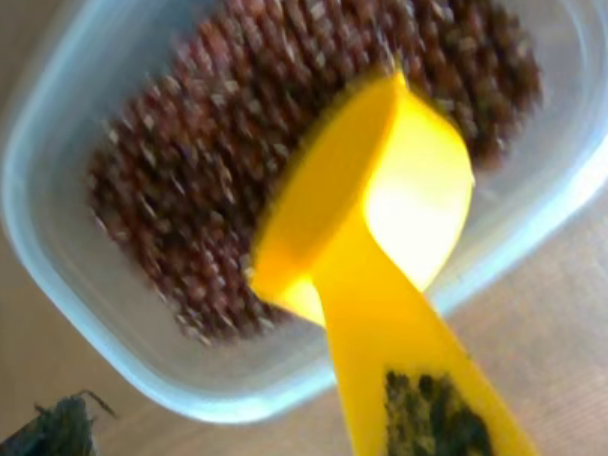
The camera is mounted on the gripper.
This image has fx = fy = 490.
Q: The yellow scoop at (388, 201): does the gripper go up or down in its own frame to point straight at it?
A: Up.
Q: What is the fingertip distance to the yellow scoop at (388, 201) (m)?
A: 0.058 metres.
